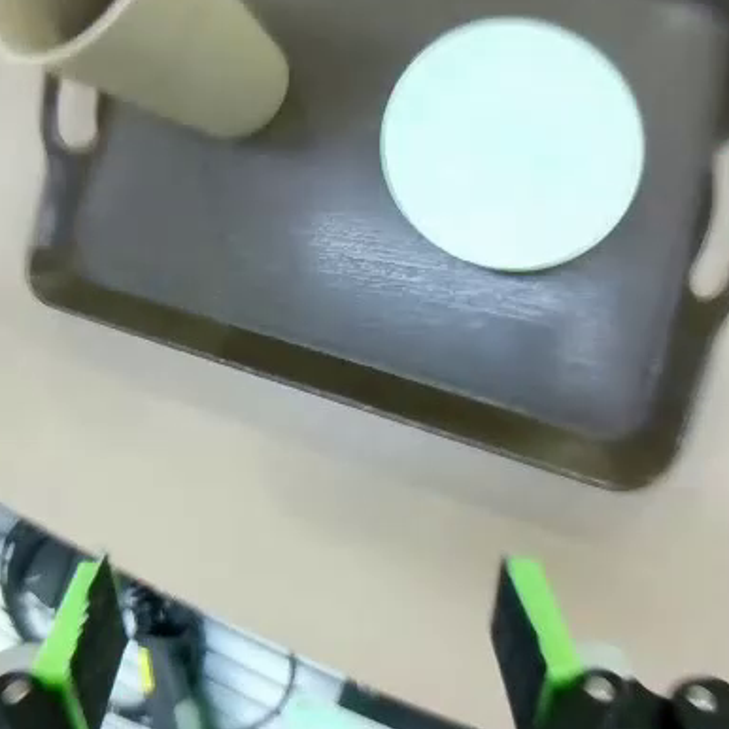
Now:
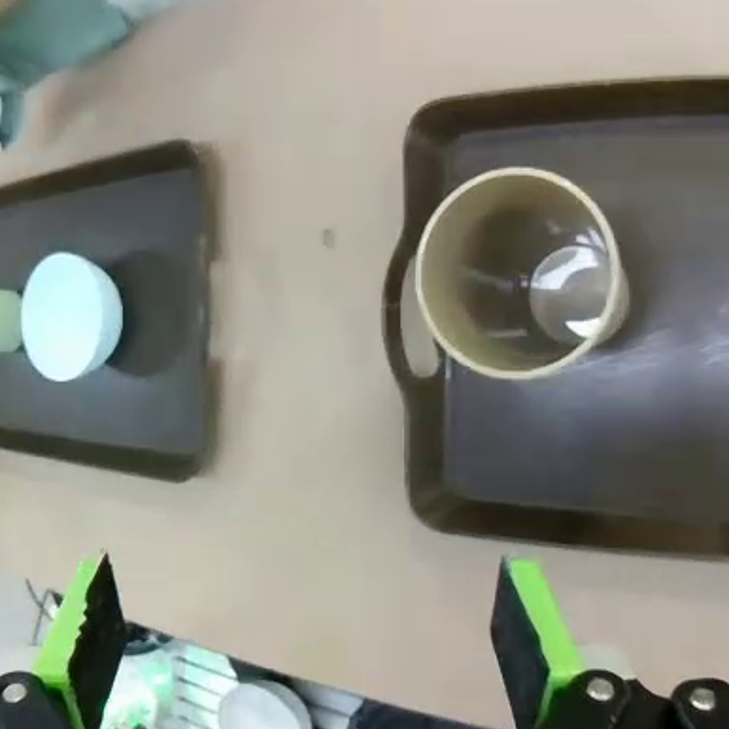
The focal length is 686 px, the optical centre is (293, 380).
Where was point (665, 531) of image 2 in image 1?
[268, 352]
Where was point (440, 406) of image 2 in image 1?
[86, 180]
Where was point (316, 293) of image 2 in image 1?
[18, 62]
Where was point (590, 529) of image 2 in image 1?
[188, 332]
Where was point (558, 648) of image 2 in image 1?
on the gripper
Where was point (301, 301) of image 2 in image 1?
[4, 69]
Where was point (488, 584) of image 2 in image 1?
[93, 381]
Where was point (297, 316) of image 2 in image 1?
out of view
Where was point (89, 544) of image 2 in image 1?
out of view
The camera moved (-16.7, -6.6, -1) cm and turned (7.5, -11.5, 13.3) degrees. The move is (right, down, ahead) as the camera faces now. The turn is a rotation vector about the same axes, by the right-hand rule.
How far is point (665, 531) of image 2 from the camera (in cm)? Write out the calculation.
Match in image 1: (268, 352)
Lens distortion: too large to triangulate
Depth by eye ≈ 37.4 cm
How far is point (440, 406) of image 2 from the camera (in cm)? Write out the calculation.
Match in image 1: (86, 180)
Lens distortion: too large to triangulate
Depth by eye ≈ 45.8 cm
